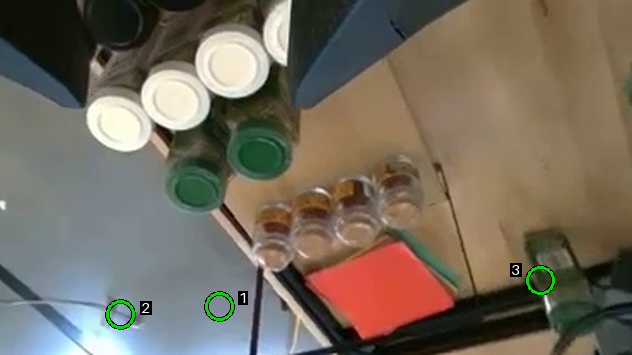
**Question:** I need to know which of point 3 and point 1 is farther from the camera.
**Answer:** point 1

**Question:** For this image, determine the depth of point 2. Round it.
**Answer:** Its depth is about 7 ft.

